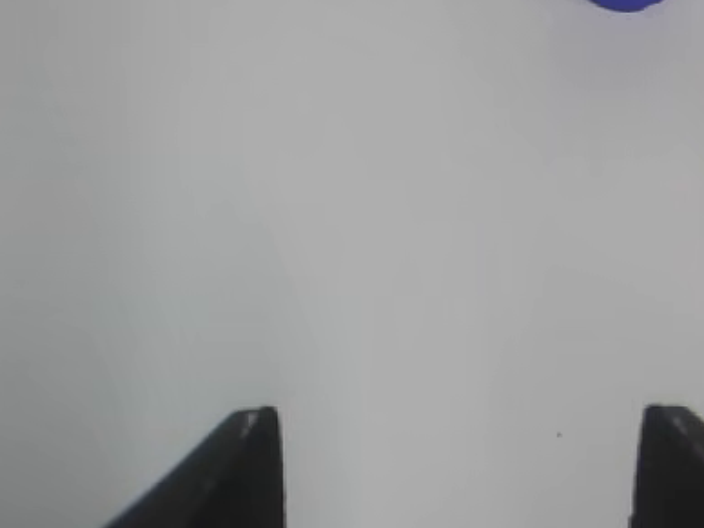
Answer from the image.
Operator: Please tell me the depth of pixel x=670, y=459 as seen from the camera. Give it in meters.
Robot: 0.107 m
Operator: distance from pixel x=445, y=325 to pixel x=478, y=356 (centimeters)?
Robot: 2.0 cm
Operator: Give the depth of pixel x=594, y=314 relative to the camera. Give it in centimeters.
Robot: 36.8 cm
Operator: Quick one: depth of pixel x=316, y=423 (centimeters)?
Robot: 36.2 cm
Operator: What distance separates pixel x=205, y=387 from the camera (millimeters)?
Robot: 377 mm
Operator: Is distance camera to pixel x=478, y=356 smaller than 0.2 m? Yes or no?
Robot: No
